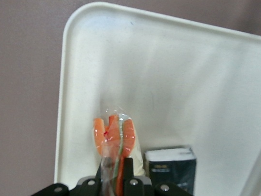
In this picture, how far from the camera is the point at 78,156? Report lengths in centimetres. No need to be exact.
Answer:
The depth is 21 cm.
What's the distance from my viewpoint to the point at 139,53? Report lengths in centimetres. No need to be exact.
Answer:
18 cm or so.
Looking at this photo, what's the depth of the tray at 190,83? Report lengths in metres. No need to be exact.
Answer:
0.20 m, roughly.
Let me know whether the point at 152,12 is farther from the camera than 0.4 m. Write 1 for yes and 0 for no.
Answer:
0
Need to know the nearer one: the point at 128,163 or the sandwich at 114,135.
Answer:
That would be the point at 128,163.
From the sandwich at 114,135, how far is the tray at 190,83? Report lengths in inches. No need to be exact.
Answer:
About 4 in, straight-line.
